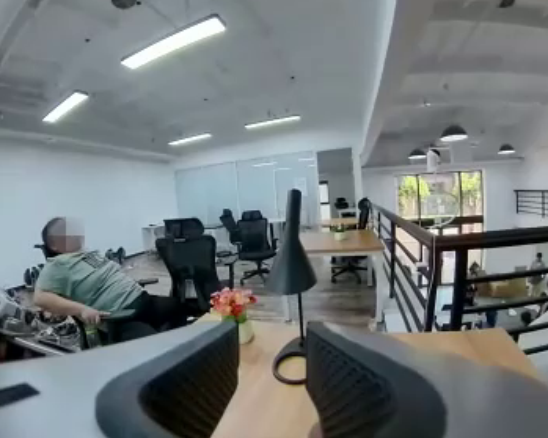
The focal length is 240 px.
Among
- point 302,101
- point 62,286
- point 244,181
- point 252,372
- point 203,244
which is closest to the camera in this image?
point 252,372

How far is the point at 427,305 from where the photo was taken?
1075 mm

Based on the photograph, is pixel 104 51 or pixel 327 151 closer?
pixel 104 51

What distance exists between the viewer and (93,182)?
4.64 meters

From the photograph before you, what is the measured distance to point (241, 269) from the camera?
13.086 ft

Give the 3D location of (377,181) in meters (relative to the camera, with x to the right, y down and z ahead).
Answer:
(2.926, -1.055, 6.312)

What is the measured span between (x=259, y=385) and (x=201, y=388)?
2.120ft

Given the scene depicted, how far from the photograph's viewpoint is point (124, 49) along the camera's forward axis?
8.878 feet

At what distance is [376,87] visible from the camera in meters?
2.01

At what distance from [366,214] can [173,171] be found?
219.97 inches

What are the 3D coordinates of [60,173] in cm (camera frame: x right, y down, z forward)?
(-451.3, -92.9, 395.5)

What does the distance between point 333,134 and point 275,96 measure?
1619mm

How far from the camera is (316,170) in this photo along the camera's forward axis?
18.264 feet

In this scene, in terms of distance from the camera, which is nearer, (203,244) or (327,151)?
(203,244)

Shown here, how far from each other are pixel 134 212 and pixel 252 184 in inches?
122.70

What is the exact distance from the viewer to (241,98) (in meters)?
4.95

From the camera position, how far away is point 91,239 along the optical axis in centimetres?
450.3

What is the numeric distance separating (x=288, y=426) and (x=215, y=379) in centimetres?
54.2

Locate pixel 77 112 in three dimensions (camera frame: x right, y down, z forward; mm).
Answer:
(-4400, -2357, 4115)

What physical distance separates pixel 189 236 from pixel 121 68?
3.53 meters

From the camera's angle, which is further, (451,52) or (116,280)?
(451,52)

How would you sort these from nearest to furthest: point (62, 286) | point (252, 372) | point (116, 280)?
point (252, 372)
point (62, 286)
point (116, 280)

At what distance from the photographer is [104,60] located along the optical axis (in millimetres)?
2816
